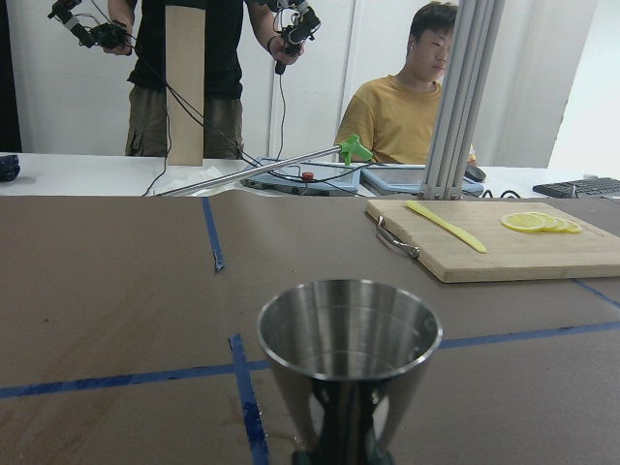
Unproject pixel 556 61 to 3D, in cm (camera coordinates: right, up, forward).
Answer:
(125.0, 88.2, 227.9)

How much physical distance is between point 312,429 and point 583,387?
0.267 metres

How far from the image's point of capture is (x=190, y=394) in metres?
0.316

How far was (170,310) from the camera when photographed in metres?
0.418

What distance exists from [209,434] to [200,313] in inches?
5.79

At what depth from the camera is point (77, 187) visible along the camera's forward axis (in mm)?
1093

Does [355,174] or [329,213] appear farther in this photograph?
[355,174]

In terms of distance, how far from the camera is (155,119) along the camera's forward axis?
4.389ft

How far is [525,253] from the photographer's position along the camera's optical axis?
55.3cm

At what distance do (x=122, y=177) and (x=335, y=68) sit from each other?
5.646 ft

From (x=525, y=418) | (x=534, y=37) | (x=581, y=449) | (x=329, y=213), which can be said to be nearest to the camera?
(x=581, y=449)

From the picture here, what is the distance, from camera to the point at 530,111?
2432mm

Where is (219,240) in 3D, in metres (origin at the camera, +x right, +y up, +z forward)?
(-0.117, -0.007, 0.580)

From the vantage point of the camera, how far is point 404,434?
29.4 cm

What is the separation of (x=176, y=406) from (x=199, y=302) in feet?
0.460

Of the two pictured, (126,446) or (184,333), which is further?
(184,333)

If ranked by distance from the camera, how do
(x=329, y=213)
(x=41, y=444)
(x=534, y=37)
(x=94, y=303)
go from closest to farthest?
(x=41, y=444) → (x=94, y=303) → (x=329, y=213) → (x=534, y=37)

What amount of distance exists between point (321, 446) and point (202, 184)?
0.908 metres

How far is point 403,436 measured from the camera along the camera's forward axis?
292mm

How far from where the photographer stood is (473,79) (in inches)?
27.57

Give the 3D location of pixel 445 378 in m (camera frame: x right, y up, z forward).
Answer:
(0.105, -0.111, 0.350)

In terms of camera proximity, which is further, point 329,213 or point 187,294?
point 329,213

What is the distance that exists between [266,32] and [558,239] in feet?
3.183
